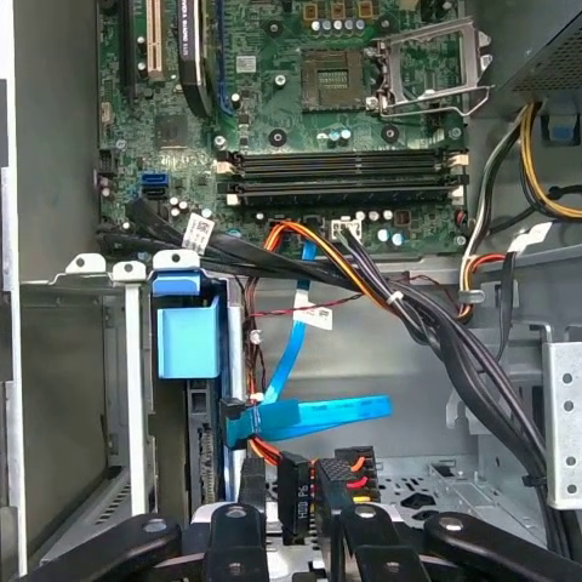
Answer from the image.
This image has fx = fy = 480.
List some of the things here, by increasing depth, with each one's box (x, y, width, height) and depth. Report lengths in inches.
1. blue plastic drive bracket: [152, 270, 48, 27], 7.0 in
2. silver metal bracket: [153, 250, 47, 22], 7.1 in
3. silver metal bracket: [112, 261, 36, 22], 7.1 in
4. silver metal bracket: [64, 253, 41, 21], 7.1 in
5. blue plastic drive bracket: [156, 297, 65, 83], 7.1 in
6. black RAM slot: [221, 181, 239, 26], 11.7 in
7. black RAM slot: [219, 150, 234, 15], 12.4 in
8. black RAM slot: [241, 162, 194, 19], 12.5 in
9. black RAM slot: [119, 0, 18, 99], 12.6 in
10. silver metal bracket: [366, 17, 126, 101], 12.6 in
11. green motherboard: [98, 0, 368, 256], 12.9 in

